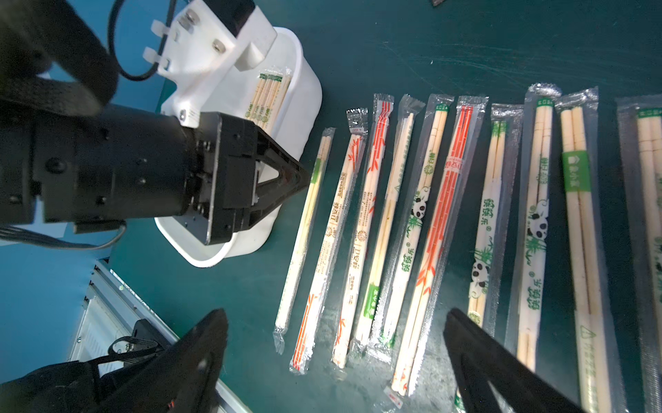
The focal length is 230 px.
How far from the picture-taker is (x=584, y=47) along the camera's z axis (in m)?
0.176

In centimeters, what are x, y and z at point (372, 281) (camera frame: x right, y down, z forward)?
(3.8, 7.2, 21.3)

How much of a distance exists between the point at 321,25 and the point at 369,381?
378mm

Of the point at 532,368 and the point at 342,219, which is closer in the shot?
the point at 532,368

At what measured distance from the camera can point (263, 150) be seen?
155mm

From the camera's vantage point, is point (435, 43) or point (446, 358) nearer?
point (446, 358)

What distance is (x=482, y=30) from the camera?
212mm

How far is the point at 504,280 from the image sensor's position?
17.2 centimetres

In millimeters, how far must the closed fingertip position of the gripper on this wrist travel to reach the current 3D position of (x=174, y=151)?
124

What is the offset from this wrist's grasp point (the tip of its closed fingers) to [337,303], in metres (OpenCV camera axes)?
(0.007, 0.046, 0.131)

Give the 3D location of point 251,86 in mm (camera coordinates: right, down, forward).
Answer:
(-115, -151, 341)

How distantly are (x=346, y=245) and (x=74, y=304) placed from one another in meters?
0.583

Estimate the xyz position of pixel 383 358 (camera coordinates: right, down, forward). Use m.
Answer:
(0.045, 0.129, 0.199)

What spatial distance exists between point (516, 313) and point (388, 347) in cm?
9.9

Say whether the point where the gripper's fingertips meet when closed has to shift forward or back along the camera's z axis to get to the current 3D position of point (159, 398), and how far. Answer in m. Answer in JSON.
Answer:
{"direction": "back", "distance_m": 0.032}

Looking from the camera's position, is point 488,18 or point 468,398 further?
point 488,18

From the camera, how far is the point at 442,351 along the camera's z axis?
0.596 ft

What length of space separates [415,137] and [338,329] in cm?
18.6

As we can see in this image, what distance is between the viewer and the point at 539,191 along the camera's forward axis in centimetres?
17.1

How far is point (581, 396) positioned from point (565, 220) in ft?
0.339

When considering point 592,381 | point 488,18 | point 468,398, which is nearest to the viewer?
point 468,398

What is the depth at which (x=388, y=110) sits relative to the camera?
23.8 centimetres

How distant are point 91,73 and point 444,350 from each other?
0.259 metres

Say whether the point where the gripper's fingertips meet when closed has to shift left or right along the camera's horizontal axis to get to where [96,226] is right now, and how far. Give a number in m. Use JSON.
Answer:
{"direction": "left", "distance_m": 0.127}

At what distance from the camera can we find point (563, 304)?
156 mm

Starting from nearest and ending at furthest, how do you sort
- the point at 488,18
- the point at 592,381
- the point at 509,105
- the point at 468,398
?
the point at 468,398 < the point at 592,381 < the point at 509,105 < the point at 488,18

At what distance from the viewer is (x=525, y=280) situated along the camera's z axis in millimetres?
164
